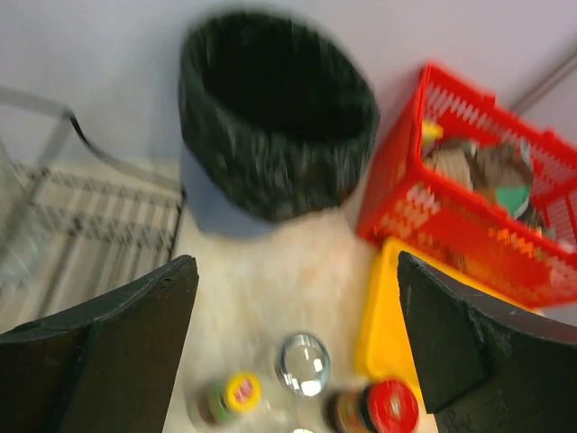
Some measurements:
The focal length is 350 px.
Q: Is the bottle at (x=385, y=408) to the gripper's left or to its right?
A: Going by the photo, right.
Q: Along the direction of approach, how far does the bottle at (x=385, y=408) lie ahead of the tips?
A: I'd say 10 millimetres.
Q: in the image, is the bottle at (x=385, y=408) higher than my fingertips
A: No.
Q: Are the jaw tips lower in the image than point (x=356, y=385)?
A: No.
